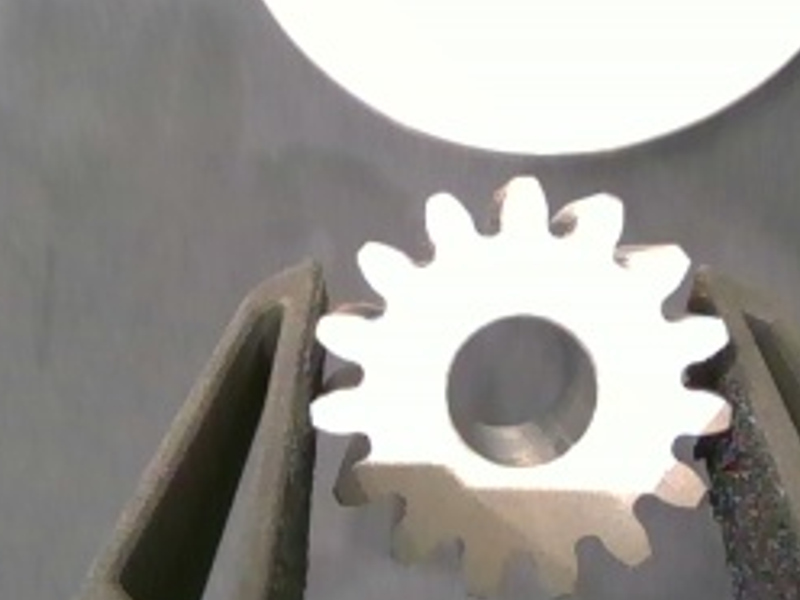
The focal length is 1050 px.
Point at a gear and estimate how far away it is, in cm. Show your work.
Position in the image: (527, 485)
Edge pixels: (520, 179), (520, 550)
Apparent size = 550 − 179 = 371 px
Physical size ≈ 3.6 cm
Distance from the camera = focal length × physical size / apparent size = 1050 × 3.6 / 371 = 10.2 cm
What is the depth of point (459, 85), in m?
0.21
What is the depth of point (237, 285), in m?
0.22
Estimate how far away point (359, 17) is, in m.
0.21
